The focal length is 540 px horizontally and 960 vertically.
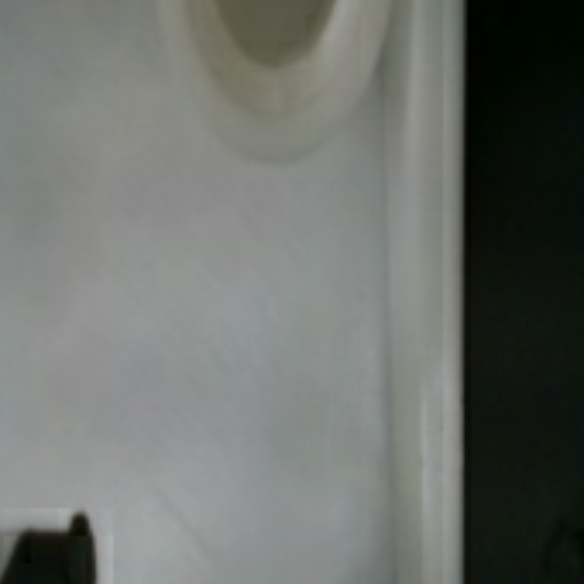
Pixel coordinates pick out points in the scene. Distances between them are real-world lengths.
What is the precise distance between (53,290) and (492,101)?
0.289ft

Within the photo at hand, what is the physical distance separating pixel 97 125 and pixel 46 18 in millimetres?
13

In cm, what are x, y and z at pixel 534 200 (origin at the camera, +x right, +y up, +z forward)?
(4.9, 1.0, 11.0)

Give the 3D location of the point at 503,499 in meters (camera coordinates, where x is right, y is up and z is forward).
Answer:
(0.047, -0.026, 0.123)

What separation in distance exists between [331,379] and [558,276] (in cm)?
4.8

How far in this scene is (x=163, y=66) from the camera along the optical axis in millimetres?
100

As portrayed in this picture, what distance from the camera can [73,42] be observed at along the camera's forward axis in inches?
3.87

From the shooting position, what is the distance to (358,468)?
11.7 centimetres

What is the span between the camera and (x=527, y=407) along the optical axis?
0.119m

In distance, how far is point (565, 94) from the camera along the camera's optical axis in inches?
4.17

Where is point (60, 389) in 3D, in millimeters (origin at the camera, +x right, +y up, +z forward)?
(-47, -11, 110)

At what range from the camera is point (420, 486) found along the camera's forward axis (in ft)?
0.389

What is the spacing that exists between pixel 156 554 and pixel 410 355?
0.196 ft

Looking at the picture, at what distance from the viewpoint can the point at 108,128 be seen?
0.101 metres

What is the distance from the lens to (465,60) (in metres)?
0.104

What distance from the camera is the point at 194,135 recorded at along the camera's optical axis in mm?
102

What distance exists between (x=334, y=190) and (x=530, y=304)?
0.044 metres
